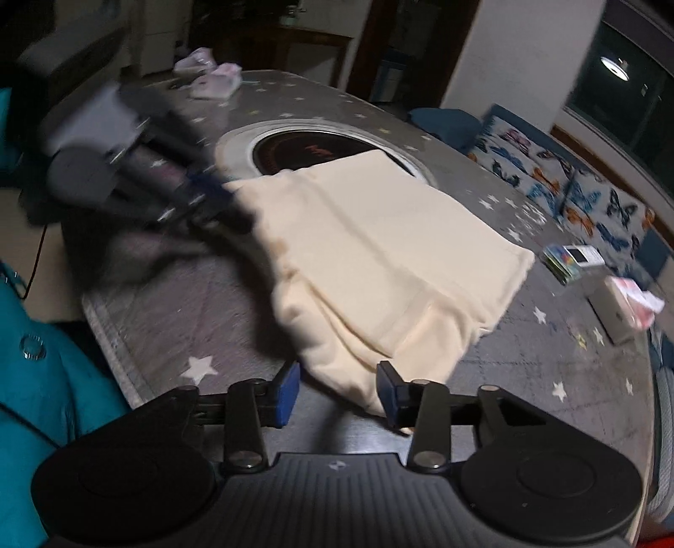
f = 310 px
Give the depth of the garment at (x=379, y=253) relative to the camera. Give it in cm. 29.2 centimetres
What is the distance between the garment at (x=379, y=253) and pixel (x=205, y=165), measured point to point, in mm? 173 millimetres
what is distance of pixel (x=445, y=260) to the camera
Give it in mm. 312 millimetres
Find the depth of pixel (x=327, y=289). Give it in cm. 24.5 centimetres
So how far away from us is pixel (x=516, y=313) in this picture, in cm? 29.0 centimetres
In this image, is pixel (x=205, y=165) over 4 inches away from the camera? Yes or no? yes
